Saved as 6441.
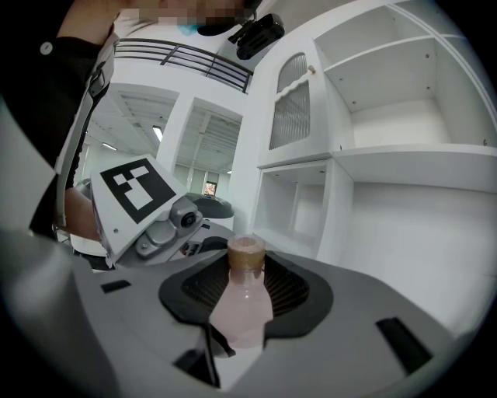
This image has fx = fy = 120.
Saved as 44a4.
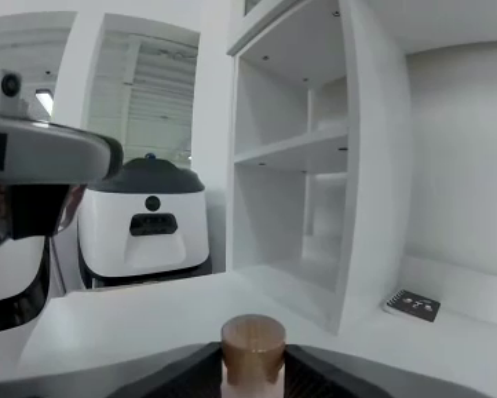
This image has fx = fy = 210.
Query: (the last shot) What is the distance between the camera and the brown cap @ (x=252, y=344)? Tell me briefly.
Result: About 77 mm from the camera.
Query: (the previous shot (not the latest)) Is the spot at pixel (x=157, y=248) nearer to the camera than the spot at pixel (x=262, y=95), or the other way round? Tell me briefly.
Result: That's the spot at pixel (x=157, y=248).
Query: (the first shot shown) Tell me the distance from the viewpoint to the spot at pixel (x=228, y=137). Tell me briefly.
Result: About 2849 mm from the camera.
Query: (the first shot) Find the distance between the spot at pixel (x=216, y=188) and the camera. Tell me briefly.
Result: About 5479 mm.
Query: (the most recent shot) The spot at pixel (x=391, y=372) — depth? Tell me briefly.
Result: 127 mm.
